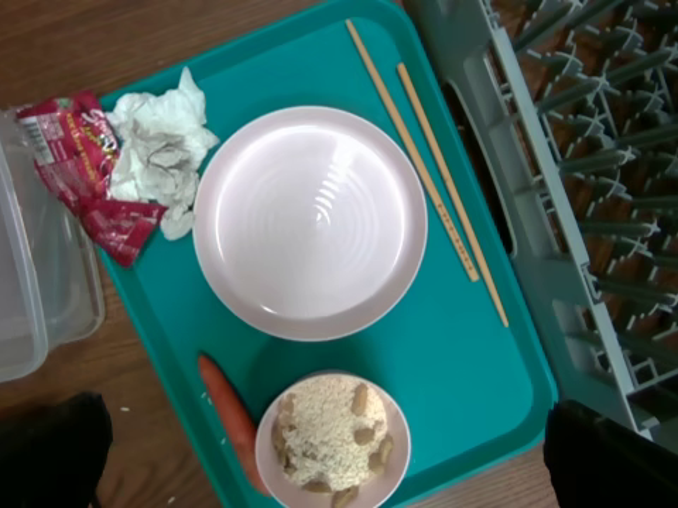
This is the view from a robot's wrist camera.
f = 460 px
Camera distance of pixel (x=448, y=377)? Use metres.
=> 0.402 m
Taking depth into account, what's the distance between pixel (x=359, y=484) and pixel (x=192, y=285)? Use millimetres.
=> 215 mm
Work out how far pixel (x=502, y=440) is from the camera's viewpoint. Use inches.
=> 16.0 in
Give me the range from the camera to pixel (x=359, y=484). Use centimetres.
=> 37.7 cm
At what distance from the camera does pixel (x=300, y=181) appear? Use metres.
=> 0.377 m
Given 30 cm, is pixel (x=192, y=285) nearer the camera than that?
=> no
